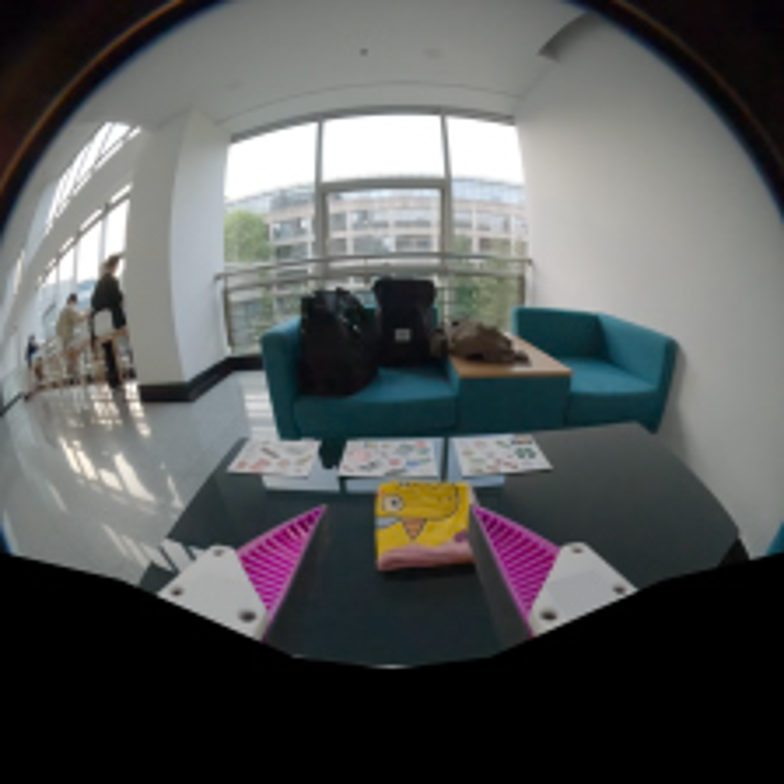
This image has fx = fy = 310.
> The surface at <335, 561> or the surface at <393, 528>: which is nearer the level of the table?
The one that's lower is the surface at <335, 561>.
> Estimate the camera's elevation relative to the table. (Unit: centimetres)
The camera is 40.0 cm above the table.
